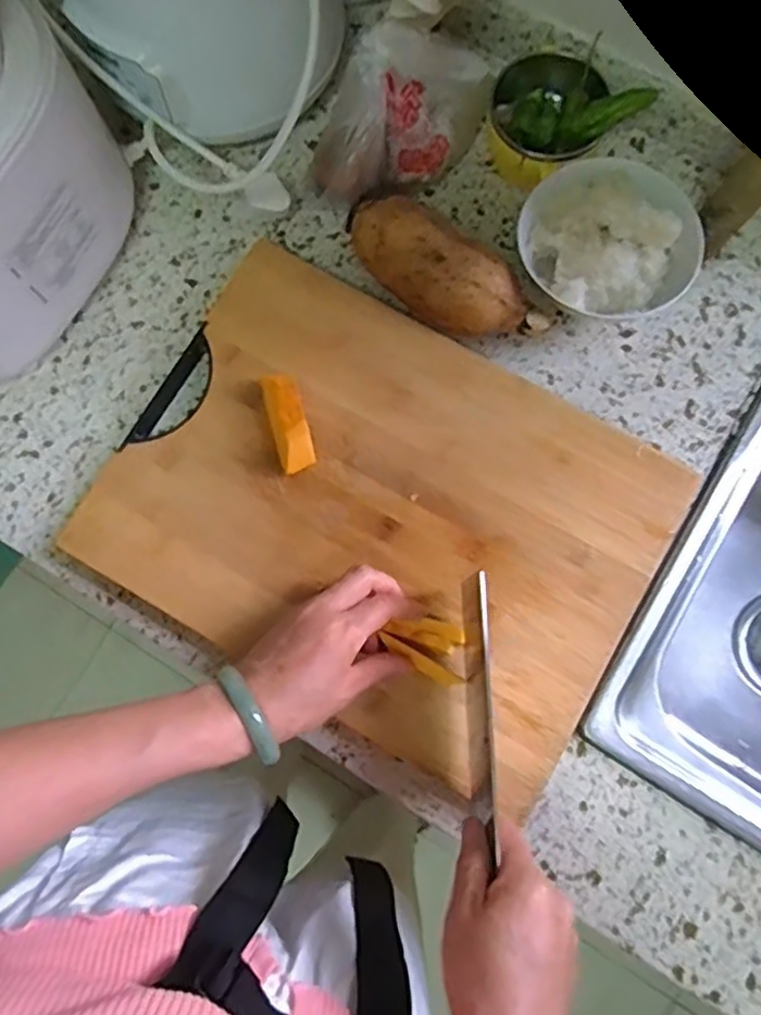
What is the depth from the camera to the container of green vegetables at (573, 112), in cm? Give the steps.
Edges: (512, 185), (648, 87)
Physical span across the line of sight ≈ 13.7 cm
Span in pixels = sqrt((648 - 512)^2 + (185 - 87)^2) = 168 px
Focal length ≈ 690 px
Depth = focal length * physical span / span in pixels = 690 * 13.7 / 168 = 56.3 cm
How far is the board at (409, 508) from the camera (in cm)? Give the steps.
Edges: (149, 402), (612, 650)
Physical span across the line of sight ≈ 39.5 cm
Span in pixels = sqrt((612 - 149)^2 + (650 - 402)^2) = 525 px
Depth = focal length * physical span / span in pixels = 690 * 39.5 / 525 = 51.9 cm
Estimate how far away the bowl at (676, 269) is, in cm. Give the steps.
Edges: (516, 239), (704, 239)
Physical span across the line of sight ≈ 14.8 cm
Span in pixels = 704 - 516 = 188 px
Depth = focal length * physical span / span in pixels = 690 * 14.8 / 188 = 54.3 cm
